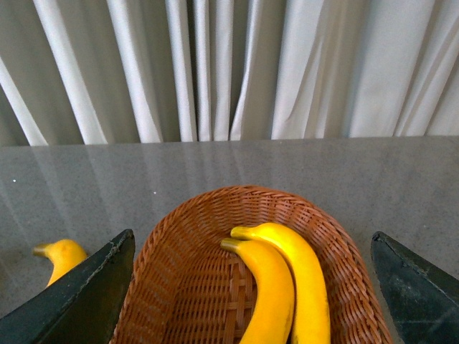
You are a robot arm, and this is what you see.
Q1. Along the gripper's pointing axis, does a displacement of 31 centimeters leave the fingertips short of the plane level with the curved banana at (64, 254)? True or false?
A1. False.

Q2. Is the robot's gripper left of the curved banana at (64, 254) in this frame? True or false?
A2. False.

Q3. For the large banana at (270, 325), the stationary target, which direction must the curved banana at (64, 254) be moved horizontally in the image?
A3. Right.

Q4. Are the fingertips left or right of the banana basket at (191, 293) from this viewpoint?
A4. Right.

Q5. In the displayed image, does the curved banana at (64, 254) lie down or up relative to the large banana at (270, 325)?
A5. Up.

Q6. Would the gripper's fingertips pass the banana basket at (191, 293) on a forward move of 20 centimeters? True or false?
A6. True.

